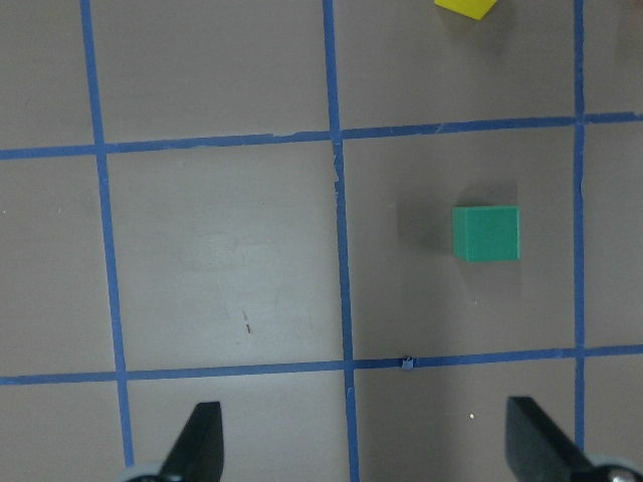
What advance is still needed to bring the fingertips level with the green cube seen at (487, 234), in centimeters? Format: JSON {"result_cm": 27.0}
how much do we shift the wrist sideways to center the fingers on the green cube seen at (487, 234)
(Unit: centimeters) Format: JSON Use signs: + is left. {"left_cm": -13.4}
